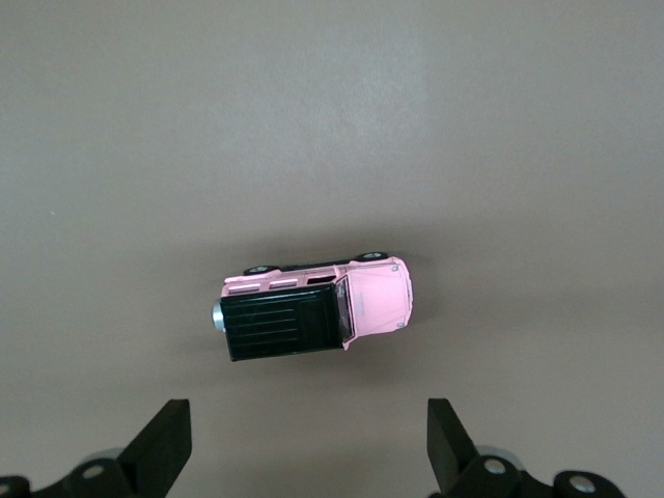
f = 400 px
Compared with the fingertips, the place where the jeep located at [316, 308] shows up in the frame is higher.
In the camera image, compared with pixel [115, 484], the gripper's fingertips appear higher.
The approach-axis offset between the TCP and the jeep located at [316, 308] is 8.8 centimetres.
